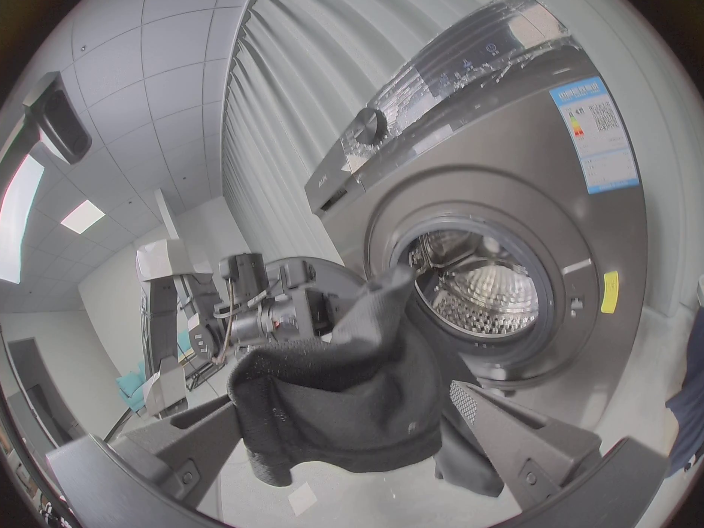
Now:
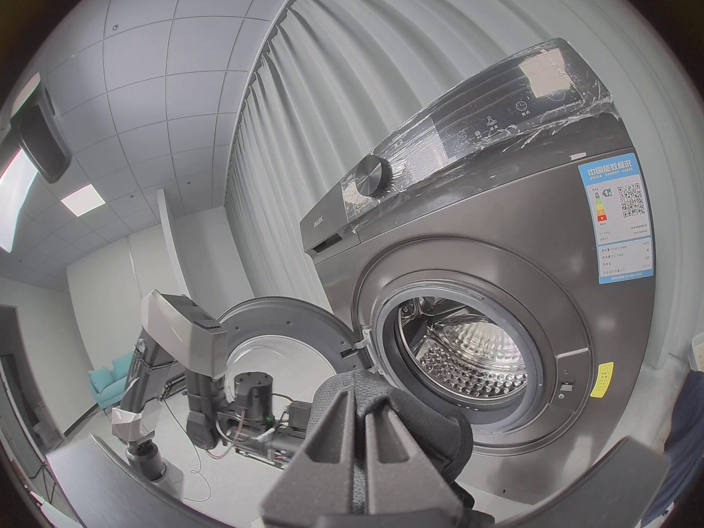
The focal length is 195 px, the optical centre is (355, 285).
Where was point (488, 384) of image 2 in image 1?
[503, 326]
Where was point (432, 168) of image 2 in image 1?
[422, 110]
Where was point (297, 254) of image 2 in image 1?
[303, 229]
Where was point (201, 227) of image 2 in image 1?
[203, 220]
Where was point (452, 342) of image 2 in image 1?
[464, 291]
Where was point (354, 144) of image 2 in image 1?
[345, 109]
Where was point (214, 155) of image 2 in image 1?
[205, 146]
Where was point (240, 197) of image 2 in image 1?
[238, 182]
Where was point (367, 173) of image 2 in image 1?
[364, 123]
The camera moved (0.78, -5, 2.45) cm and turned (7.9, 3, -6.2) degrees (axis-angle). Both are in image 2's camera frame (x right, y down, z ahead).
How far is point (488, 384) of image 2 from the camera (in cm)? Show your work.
Match in image 1: (503, 326)
Lens distortion: too large to triangulate
Depth ≈ 39.6 cm
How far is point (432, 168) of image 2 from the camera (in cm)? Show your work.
Match in image 1: (422, 110)
Lens distortion: too large to triangulate
Depth ≈ 19.3 cm
